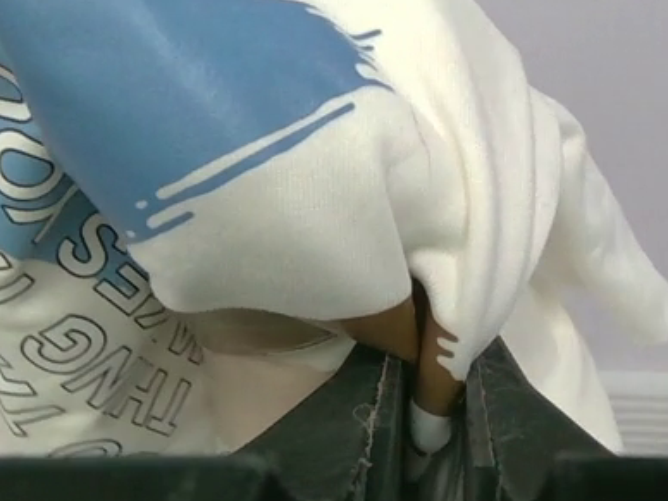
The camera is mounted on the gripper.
1. The surface at <426, 28> is how far from the camera (centimetres)? Just the number.
11.0
2. The surface at <154, 272> is how far from the camera (centimetres)? Just the number.
10.2
3. The surface at <209, 33> is how far from the camera (centimetres)? Just the number.
9.3
4. The surface at <37, 167> is how far from the camera (centimetres)? Just the number.
11.3
